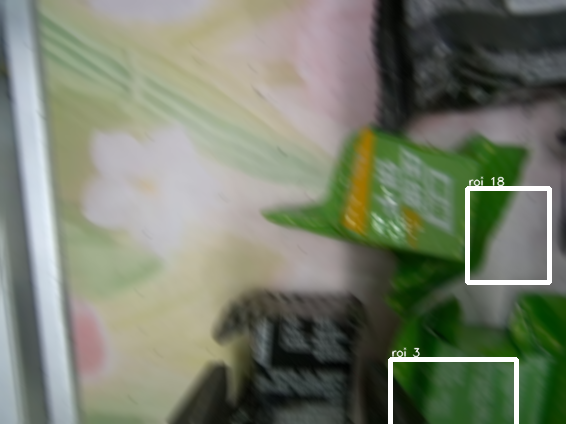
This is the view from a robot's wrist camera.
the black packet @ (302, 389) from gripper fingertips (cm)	0.4
